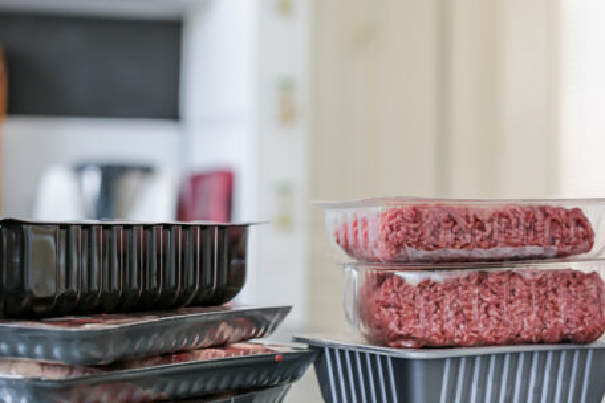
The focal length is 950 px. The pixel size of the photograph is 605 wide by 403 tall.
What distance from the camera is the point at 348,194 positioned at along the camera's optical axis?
322 centimetres

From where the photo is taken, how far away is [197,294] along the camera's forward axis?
536 millimetres

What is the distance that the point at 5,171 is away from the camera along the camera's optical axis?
9.60 ft

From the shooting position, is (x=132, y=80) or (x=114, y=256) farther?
(x=132, y=80)

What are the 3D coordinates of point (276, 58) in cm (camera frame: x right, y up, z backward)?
(-7, 38, -253)

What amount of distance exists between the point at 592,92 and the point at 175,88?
1.32 m

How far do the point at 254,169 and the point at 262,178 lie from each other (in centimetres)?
3

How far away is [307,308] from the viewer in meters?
2.69

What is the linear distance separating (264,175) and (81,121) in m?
0.81

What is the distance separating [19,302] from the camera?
0.44 m

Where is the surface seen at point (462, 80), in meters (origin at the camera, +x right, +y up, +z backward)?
(0.55, 0.42, -3.30)

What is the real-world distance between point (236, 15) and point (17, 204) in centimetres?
95

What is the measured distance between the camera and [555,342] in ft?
1.88

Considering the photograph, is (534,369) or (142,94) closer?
(534,369)

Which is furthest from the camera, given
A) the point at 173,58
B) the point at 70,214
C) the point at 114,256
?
the point at 173,58

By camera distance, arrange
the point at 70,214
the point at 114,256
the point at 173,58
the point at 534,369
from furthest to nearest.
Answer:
the point at 173,58, the point at 70,214, the point at 534,369, the point at 114,256

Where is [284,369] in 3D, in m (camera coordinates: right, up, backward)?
(-0.01, -0.10, -0.56)

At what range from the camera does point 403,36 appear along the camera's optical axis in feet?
10.8

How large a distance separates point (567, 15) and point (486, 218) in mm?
2781

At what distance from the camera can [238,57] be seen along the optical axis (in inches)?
102

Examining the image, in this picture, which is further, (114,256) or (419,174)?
(419,174)

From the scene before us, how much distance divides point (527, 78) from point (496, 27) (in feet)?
0.74

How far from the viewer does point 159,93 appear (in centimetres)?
308
